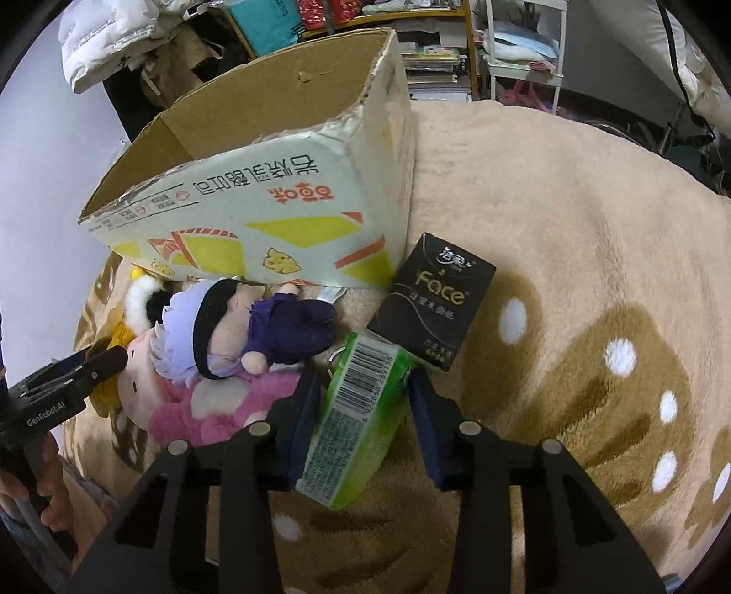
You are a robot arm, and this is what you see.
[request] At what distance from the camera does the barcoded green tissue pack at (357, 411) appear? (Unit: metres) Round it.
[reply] About 0.10 metres
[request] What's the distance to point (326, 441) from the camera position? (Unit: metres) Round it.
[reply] About 0.10 metres
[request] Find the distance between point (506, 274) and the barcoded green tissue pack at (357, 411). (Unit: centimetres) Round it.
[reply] About 12 centimetres
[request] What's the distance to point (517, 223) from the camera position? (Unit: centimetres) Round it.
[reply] About 16 centimetres
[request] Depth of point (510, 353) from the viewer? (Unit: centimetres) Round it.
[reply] About 14 centimetres
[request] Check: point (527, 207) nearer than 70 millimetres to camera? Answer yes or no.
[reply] No
